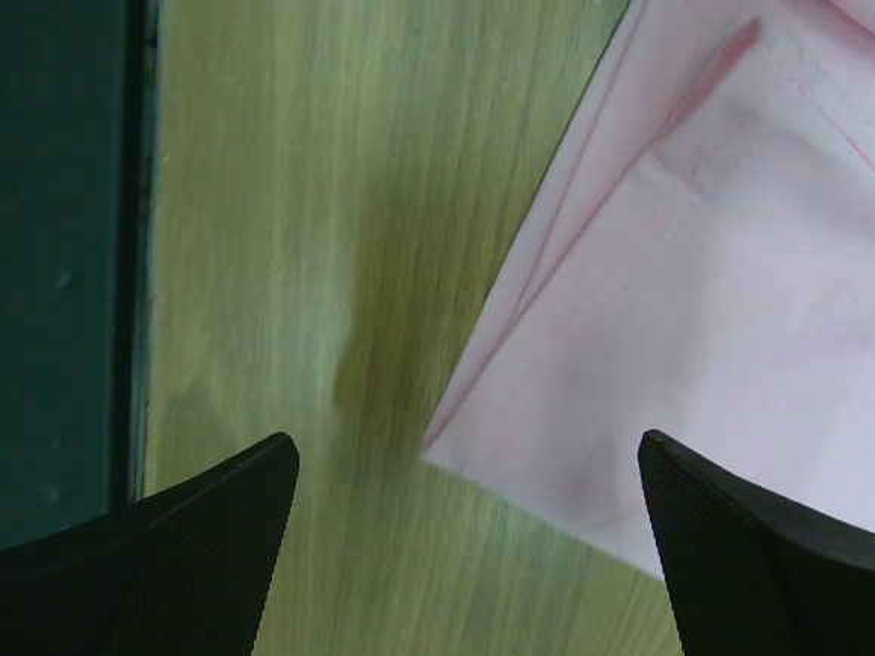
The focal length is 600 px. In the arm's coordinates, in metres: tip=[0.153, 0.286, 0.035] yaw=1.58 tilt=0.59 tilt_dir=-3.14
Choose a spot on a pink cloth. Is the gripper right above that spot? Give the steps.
Pink cloth: at (733, 275)
Going straight down, the gripper lands at: (466, 410)
Gap right in the picture ≈ 0.073 m
Gap up in the picture ≈ 0.038 m
Picture right, in the arm's axes = (cos(yaw), sin(yaw)) = (cos(1.58), sin(1.58)) = (-0.009, 1.000)
Picture up, in the arm's axes = (-sin(yaw), cos(yaw)) = (-1.000, -0.009)
Move = gap right × picture right + gap up × picture up = 0.073 × (-0.009, 1.000) + 0.038 × (-1.000, -0.009) = (-0.039, 0.073) m
Goal = tip + move = (0.153, 0.286) + (-0.039, 0.073) = (0.114, 0.359) m
Distance to move = √((-0.039)² + 0.073²) = 0.083 m
Lined up (within 0.02 m)? 0.083 ≥ 0.02, so no
